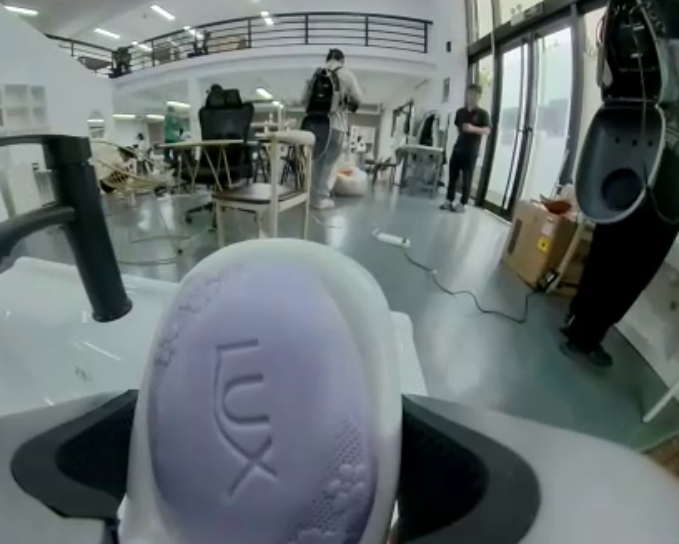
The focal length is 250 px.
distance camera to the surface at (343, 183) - 326 centimeters.
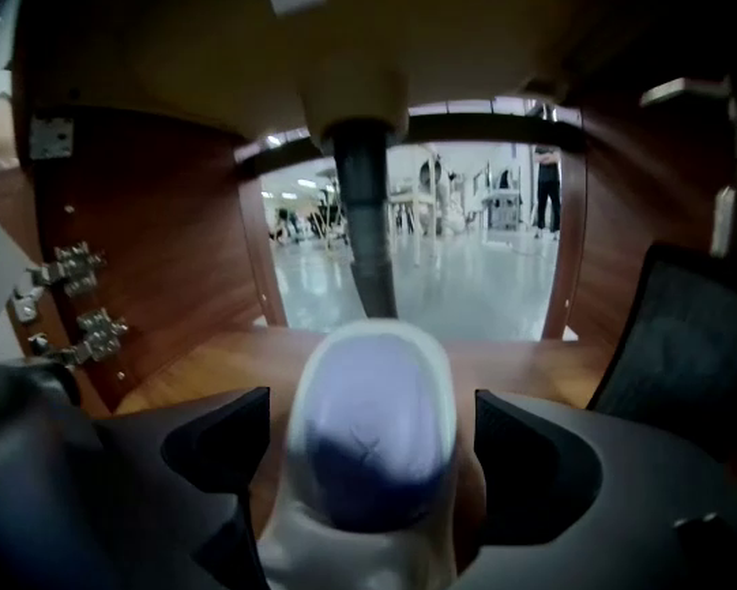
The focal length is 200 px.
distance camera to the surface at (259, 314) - 40 centimeters.
